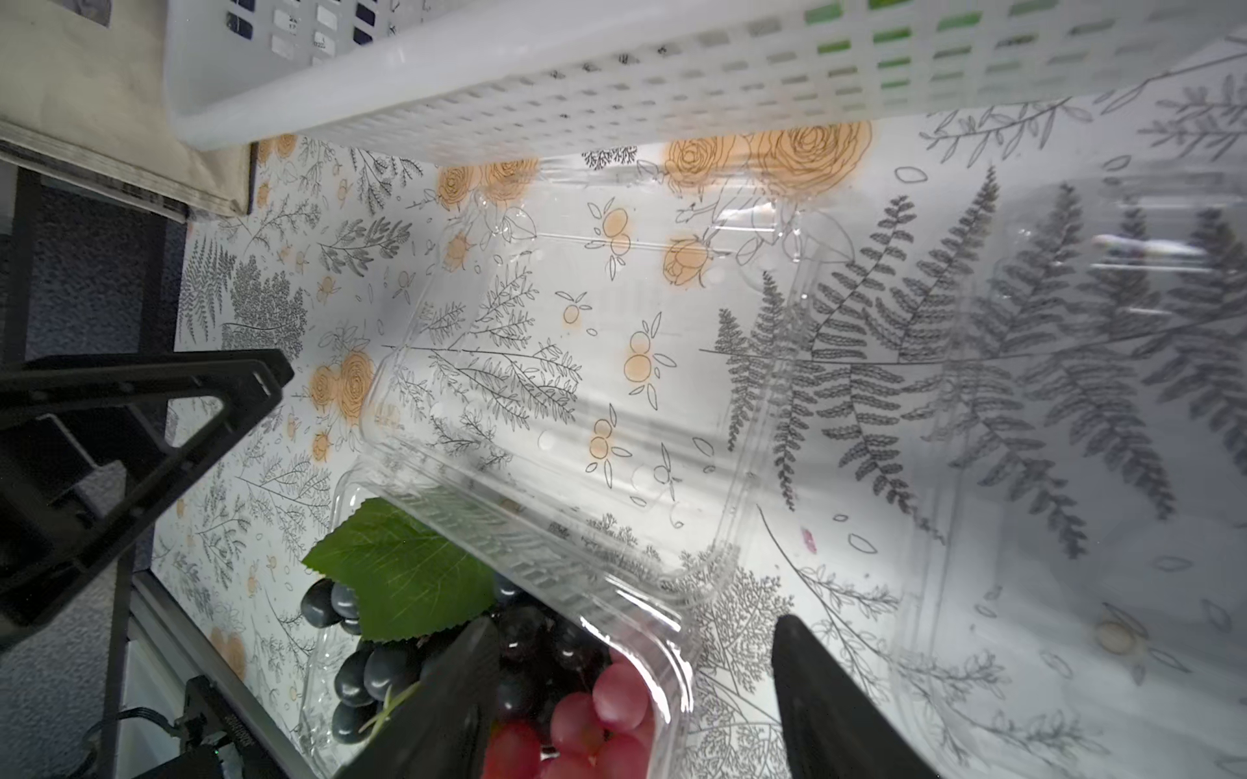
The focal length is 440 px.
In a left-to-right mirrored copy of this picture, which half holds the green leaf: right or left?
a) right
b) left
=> a) right
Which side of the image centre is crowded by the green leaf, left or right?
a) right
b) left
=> b) left
